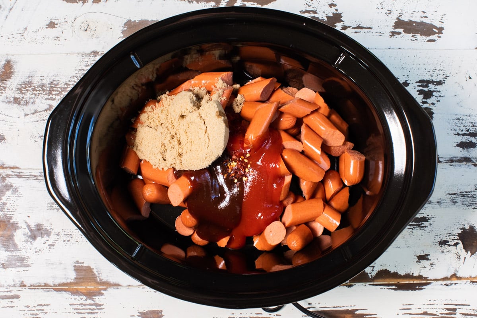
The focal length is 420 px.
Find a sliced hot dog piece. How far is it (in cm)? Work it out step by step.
Pixel: (204, 81)
Opposite edges: (169, 93), (232, 74)
Size in the image = sqrt((232 - 169)**2 + (93 - 74)**2) = 66 px
Real size ~ 6.8 cm
Depth = focal length * real size / size in the image = 420 * 6.8 / 66 = 43.3 cm
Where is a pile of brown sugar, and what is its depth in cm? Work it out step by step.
Pixel: (182, 131)
Opposite edges: (132, 148), (226, 117)
Size in the image = sqrt((226 - 132)**2 + (148 - 117)**2) = 99 px
Real size ~ 9.7 cm
Depth = focal length * real size / size in the image = 420 * 9.7 / 99 = 41.2 cm
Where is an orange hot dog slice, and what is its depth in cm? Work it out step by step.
Pixel: (260, 125)
Opposite edges: (249, 146), (271, 103)
Size in the image = sqrt((271 - 249)**2 + (146 - 103)**2) = 48 px
Real size ~ 4.7 cm
Depth = focal length * real size / size in the image = 420 * 4.7 / 48 = 41.1 cm
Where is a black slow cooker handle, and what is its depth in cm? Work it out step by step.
Pixel: (60, 155)
Opposite edges: (60, 102), (83, 232)
Size in the image = sqrt((83 - 60)**2 + (232 - 102)**2) = 132 px
Real size ~ 12.1 cm
Depth = focal length * real size / size in the image = 420 * 12.1 / 132 = 38.5 cm
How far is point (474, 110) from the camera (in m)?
0.497
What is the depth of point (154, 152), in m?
0.420
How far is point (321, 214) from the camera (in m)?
0.439
